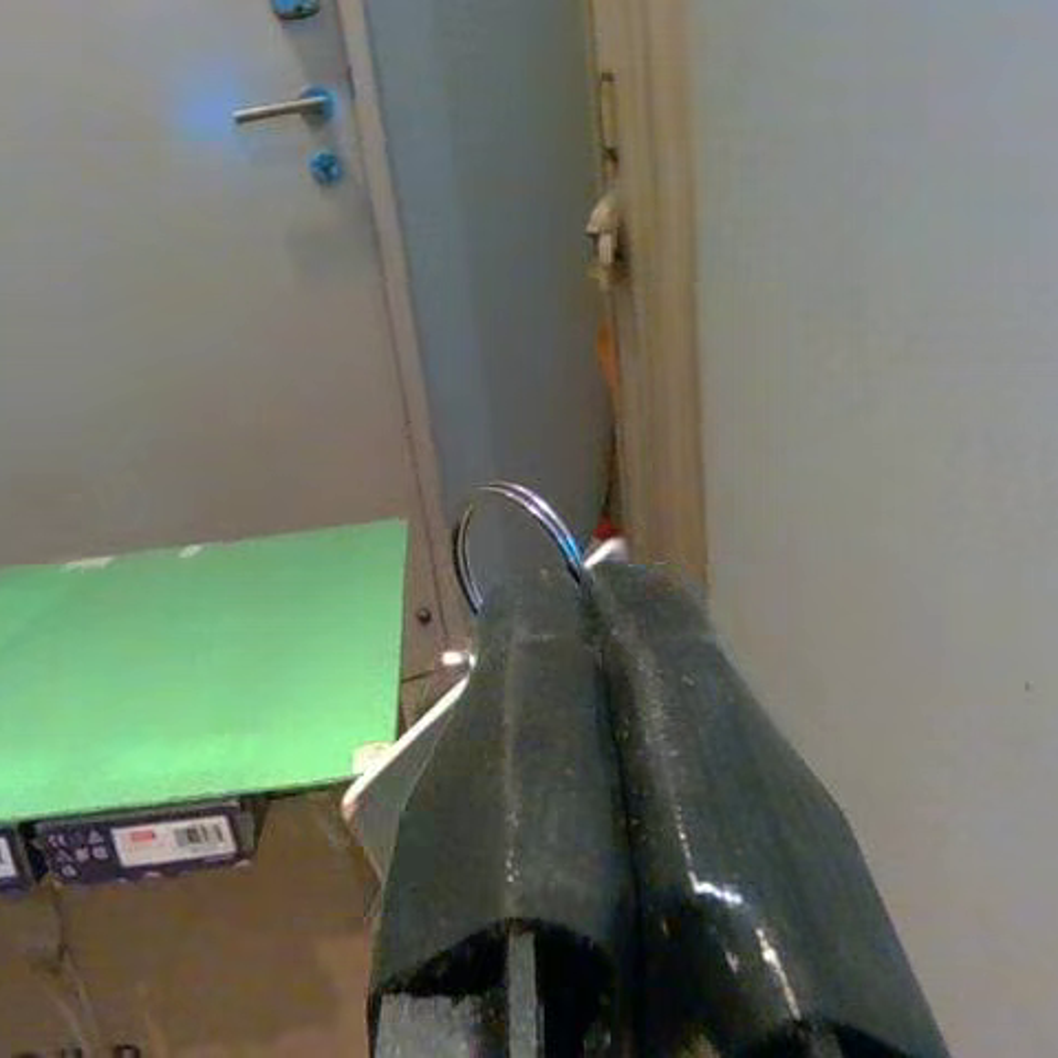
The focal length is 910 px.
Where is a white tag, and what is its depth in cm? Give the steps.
Position in the image: (188, 838)
Edge pixels: (116, 849), (232, 834)
Size in the image = √((232 - 116)² + (849 - 834)²) = 117 px
Real size ≈ 7.5 cm
Distance from the camera = focal length × real size / size in the image = 910 × 7.5 / 117 = 58.3 cm
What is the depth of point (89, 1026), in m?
0.721
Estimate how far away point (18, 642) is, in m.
0.803
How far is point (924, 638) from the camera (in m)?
0.518
